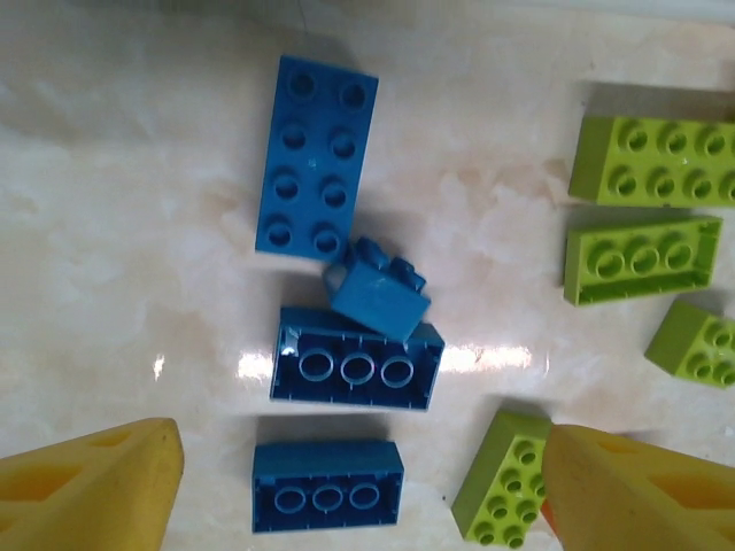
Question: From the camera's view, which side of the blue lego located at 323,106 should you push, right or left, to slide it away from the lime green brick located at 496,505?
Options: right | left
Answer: right

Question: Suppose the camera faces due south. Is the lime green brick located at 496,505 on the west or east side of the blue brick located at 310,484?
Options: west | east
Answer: west

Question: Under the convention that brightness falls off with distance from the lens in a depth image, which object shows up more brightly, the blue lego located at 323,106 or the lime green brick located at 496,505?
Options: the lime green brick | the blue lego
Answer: the blue lego

